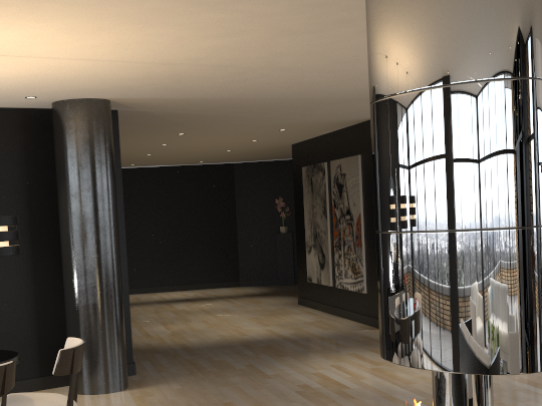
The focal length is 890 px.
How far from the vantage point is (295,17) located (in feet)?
17.5

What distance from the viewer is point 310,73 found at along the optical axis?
24.7 ft

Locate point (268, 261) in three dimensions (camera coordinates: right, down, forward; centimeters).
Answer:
(-6, 129, 1954)

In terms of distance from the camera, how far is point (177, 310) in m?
15.2

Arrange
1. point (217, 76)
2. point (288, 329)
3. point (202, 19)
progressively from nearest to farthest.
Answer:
point (202, 19) → point (217, 76) → point (288, 329)

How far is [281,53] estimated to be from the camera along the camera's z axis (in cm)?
650

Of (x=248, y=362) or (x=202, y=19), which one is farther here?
(x=248, y=362)

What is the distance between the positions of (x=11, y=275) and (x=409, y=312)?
17.5ft

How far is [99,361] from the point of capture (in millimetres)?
8035

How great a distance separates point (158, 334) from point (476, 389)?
863cm

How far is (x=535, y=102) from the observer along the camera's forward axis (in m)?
3.69

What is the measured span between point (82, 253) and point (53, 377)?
1.36m

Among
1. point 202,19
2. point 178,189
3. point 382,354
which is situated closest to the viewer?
point 382,354

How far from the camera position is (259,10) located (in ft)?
16.7

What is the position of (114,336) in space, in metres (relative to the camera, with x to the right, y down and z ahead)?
(-1.46, 1.25, 8.13)

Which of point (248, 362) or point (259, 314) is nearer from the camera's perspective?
point (248, 362)

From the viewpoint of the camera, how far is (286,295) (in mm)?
17030

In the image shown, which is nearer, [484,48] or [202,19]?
[484,48]

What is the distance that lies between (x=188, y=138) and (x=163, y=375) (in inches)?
190

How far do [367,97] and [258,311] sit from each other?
19.3 ft

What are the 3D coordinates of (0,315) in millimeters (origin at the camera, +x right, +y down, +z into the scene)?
(-2557, 1057, 8152)

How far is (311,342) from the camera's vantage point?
1076 cm

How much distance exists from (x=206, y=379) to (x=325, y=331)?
3.39 meters
